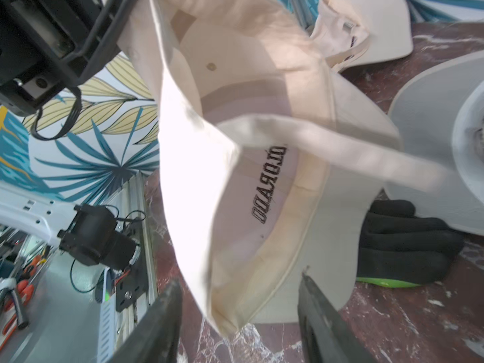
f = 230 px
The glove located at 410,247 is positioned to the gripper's right.
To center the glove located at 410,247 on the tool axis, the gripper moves 18 cm right and 10 cm down.
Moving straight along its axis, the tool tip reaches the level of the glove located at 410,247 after 11 cm.
